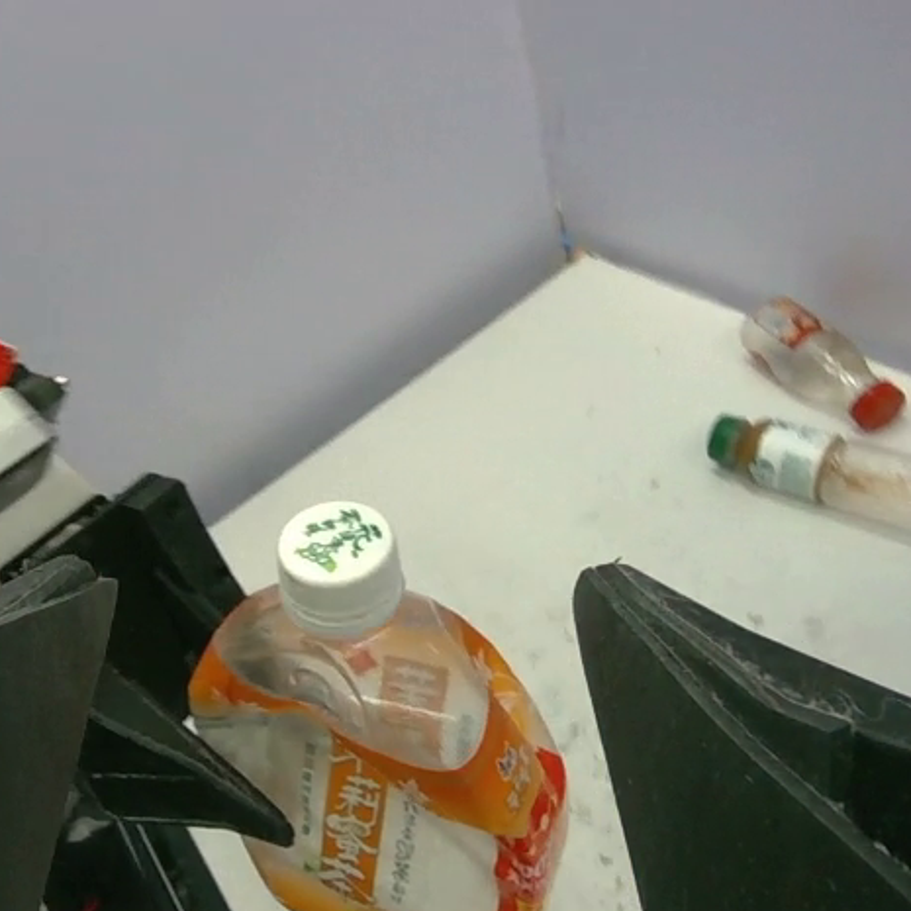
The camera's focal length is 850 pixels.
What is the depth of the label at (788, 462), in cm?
64.6
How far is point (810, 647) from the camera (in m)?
0.587
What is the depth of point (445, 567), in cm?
74.3
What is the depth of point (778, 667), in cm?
9.4
